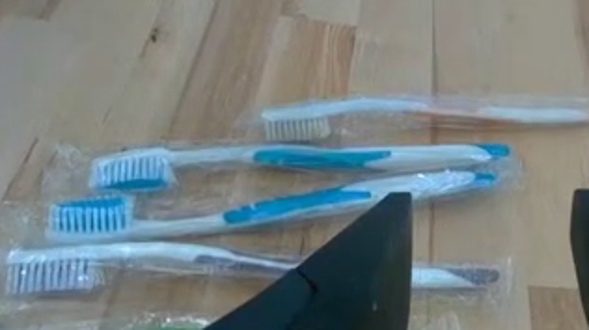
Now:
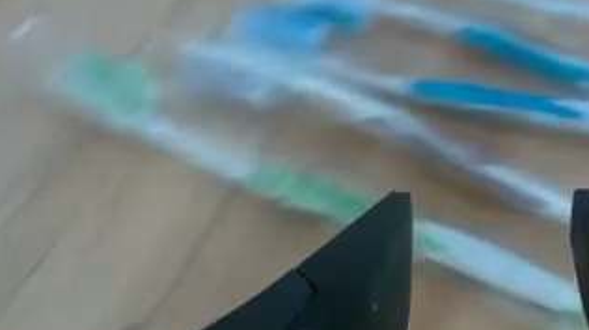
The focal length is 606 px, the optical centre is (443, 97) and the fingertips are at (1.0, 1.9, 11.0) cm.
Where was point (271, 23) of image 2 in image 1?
[82, 209]
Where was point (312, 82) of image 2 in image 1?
[133, 247]
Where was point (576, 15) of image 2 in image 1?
[352, 108]
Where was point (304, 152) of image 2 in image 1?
[141, 307]
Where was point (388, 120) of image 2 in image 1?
[211, 255]
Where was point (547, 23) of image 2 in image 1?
[329, 123]
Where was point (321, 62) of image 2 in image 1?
[137, 227]
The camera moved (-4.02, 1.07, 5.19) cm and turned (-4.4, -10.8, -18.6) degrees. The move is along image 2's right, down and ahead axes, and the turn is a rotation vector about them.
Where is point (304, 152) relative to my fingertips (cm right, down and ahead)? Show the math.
Match in image 1: (141, 307)
Lens distortion: small
With the camera's turn undone = (141, 307) rotated by (4.4, 10.8, 18.6) degrees = (237, 164)
Shift in x = 237 - 304 = -67 px
Pixels from centre = 237 - 443 = -206 px
Depth = (focal length * move right - pixels from centre * move ahead) / shift = (606 * (-4.02) - (-206) * 5.19) / (-67) = (-2436.12 - (-1069.14)) / (-67) = -1366.98 / (-67) = 20.4 cm
Right of the camera = (x - centre x) * depth / focal length = (304 - 443) * 20.4 / 606 = -4.7 cm
Down from the camera = (y - centre y) * depth / focal length = (152 - 97) * 20.4 / 606 = 1.9 cm
From the fingertips = (right, down, depth) - fingertips = (-4.7, 1.9, 20.4) - (1.0, 1.9, 11.0) = (-5.7, 0.0, 9.4) cm
Would closing now pinch that exact spot? no
